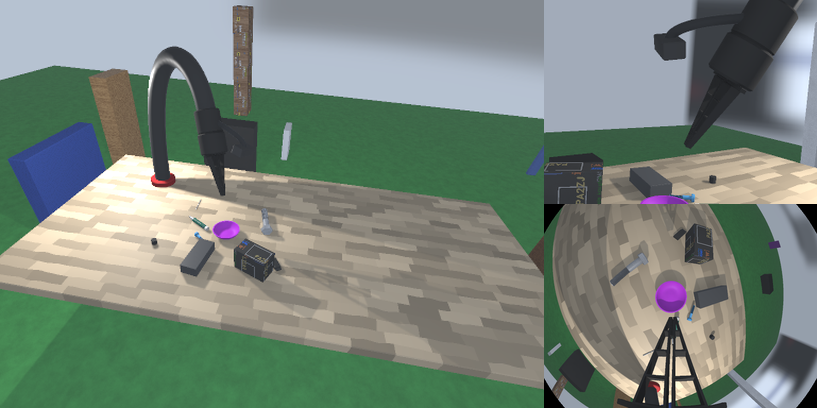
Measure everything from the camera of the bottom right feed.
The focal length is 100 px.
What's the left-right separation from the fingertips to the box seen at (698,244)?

right by 5.8 cm

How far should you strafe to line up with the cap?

right by 12.6 cm

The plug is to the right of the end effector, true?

yes

